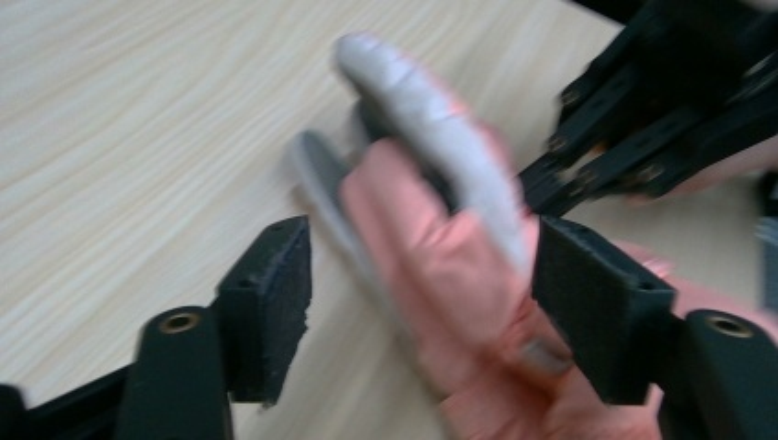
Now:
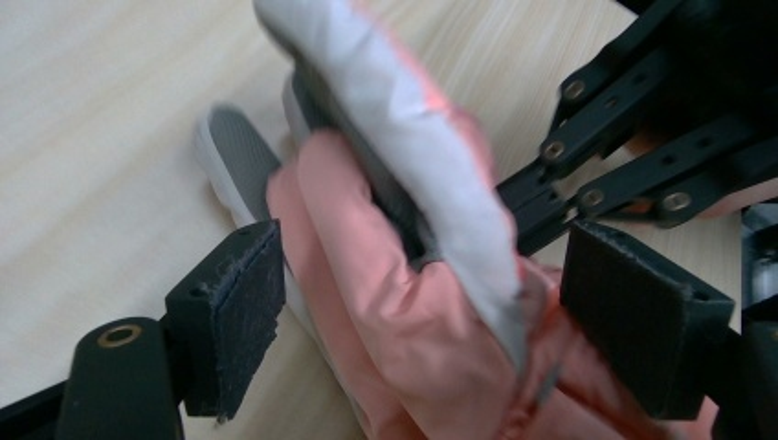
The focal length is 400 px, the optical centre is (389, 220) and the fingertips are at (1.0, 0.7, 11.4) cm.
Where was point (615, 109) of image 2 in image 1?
[601, 108]
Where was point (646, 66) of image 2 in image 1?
[623, 75]
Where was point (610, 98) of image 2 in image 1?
[597, 100]
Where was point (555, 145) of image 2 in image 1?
[559, 140]
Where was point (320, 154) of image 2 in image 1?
[381, 158]
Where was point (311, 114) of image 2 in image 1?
[371, 131]
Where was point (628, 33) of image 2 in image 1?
[607, 52]
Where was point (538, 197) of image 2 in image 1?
[544, 180]
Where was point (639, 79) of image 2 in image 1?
[618, 85]
